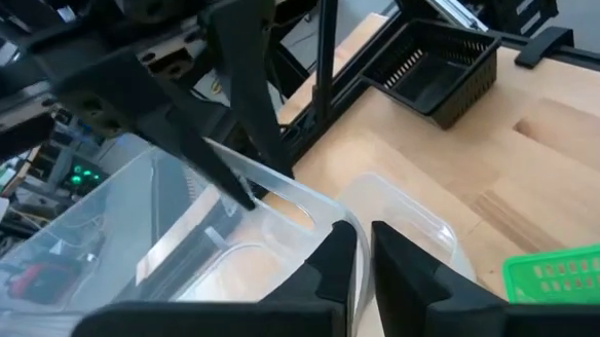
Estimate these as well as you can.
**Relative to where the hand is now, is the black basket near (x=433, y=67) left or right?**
right

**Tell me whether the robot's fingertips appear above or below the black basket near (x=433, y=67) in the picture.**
below

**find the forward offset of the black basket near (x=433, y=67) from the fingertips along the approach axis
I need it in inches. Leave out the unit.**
16.1

